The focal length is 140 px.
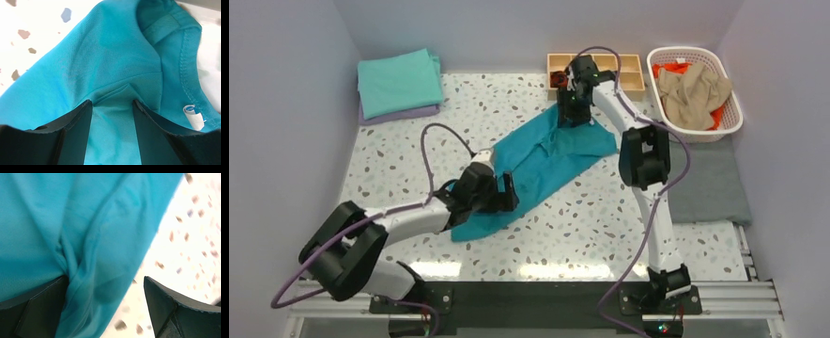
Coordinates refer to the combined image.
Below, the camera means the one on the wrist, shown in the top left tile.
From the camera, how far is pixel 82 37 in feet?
0.41

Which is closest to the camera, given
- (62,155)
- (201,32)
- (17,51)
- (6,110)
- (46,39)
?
(62,155)

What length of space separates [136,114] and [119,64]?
5.0cm

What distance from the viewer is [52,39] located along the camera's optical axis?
5.83 inches

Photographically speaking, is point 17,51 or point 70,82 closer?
point 70,82

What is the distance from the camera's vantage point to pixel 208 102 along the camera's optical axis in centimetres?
12.5

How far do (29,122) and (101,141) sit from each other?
10.7 cm

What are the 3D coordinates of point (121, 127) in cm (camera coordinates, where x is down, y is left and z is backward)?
(5.1, -1.0, -16.0)

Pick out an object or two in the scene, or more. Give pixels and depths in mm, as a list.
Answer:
- stitched collar (186, 68): 118 mm

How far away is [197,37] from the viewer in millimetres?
107

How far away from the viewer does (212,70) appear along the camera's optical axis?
0.11 meters

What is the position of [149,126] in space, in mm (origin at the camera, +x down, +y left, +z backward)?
(26, -22, -83)

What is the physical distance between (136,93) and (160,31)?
0.199ft

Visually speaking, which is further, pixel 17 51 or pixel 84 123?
pixel 17 51

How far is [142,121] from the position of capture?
10.0 cm

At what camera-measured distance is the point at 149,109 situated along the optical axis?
10.8 cm

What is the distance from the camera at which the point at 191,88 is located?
0.12 m

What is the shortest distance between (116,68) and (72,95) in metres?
0.06
